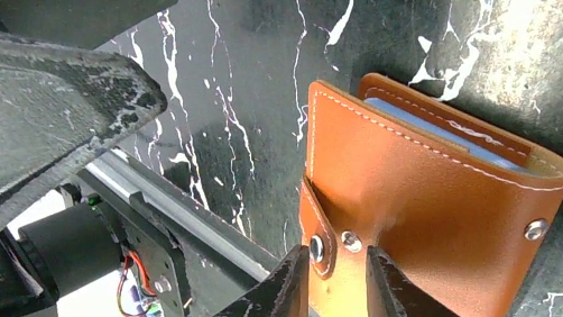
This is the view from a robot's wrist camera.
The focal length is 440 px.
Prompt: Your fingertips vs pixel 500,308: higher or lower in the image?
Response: In the image, the fingertips appear higher than pixel 500,308.

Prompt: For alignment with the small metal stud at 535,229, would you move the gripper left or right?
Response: My answer: right.

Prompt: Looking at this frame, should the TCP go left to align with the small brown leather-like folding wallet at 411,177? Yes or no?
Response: no

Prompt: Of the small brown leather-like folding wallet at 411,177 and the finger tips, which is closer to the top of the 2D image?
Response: The small brown leather-like folding wallet at 411,177 is closer to the top edge than the finger tips.

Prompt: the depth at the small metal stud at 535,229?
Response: Looks like 11.3 centimeters.

